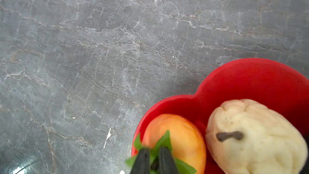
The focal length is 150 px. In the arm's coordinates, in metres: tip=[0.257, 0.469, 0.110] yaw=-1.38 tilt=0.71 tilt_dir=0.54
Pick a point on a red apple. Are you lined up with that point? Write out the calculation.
Red apple: at (185, 144)
Spot straight below the gripper: (156, 148)
Error right in the image ≈ 0.020 m
Error up in the image ≈ 0.002 m
Image right, in the arm's axes = (cos(yaw), sin(yaw)) = (cos(-1.38), sin(-1.38)) = (0.190, -0.982)
Image up, in the arm's axes = (-sin(yaw), cos(yaw)) = (0.982, 0.190)
Move = error right · image right + error up · image up = 0.020 · (0.190, -0.982) + 0.002 · (0.982, 0.190) = (0.006, -0.019) m
New position = tip + move = (0.257, 0.469) + (0.006, -0.019) = (0.263, 0.450) m
Length of the move = √(0.006² + (-0.019)²) = 0.01992 m
Lined up (within 0.02 m)? 0.01992 < 0.02, so yes
